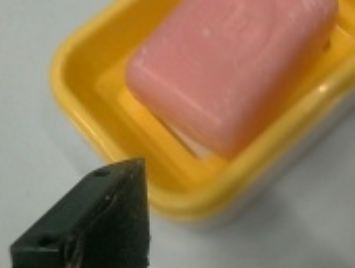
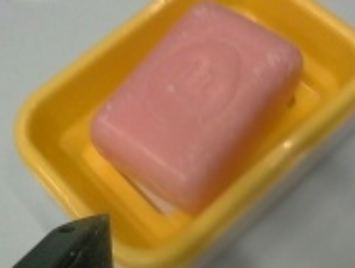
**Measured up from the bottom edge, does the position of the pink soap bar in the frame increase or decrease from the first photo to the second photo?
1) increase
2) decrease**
2) decrease

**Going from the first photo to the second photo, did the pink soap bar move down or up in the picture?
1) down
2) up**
1) down

